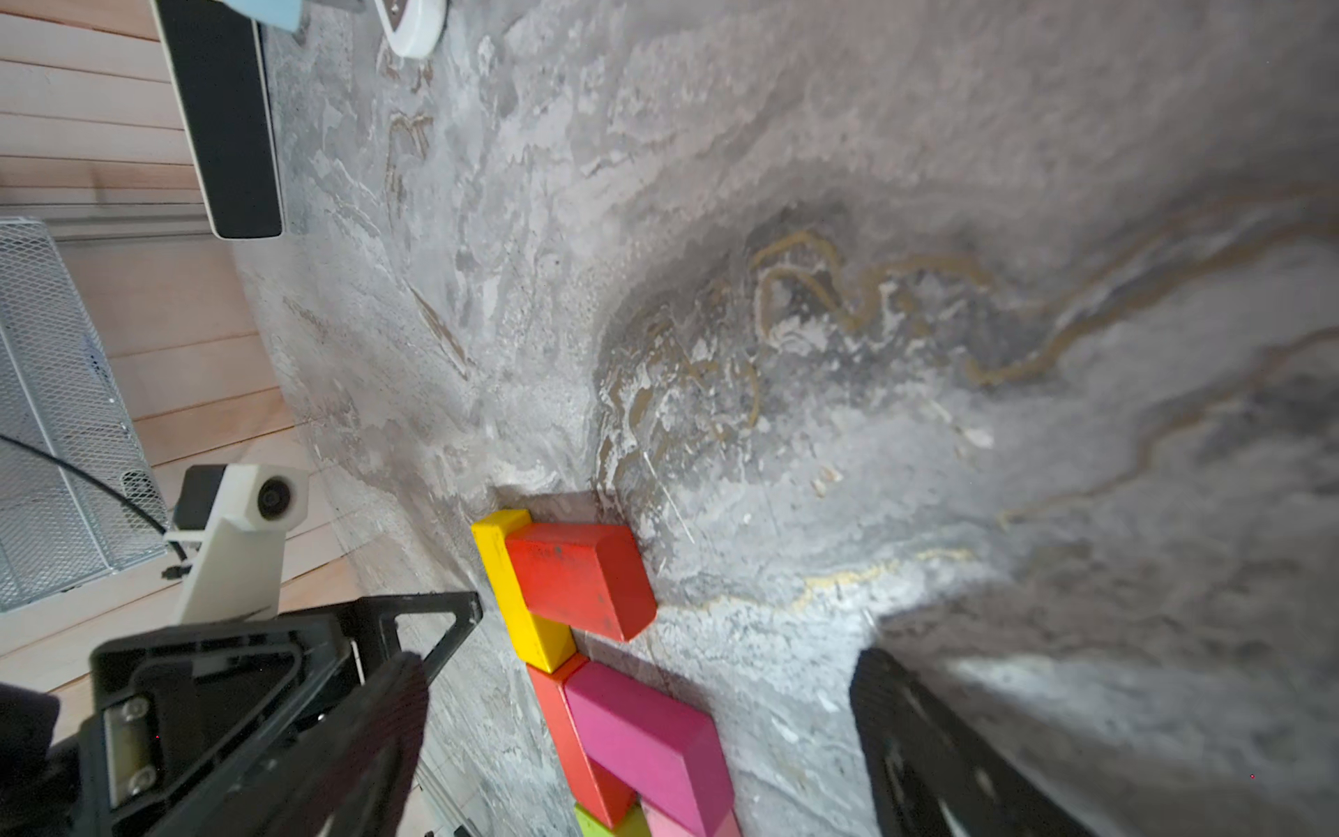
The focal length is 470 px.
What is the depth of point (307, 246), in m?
0.301
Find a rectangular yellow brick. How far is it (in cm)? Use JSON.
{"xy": [541, 640], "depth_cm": 18.2}
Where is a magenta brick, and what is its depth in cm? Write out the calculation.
Position in the image: (648, 736)
Opposite edges: (568, 678), (734, 800)
Size in the image = √((734 − 568)² + (800 − 678)²) = 206 px
Actual size ≈ 6.7 cm
Distance = focal length × actual size ÷ size in the image = 470 × 6.7 ÷ 206 = 15.3 cm
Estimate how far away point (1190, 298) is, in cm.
5.4
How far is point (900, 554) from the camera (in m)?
0.087
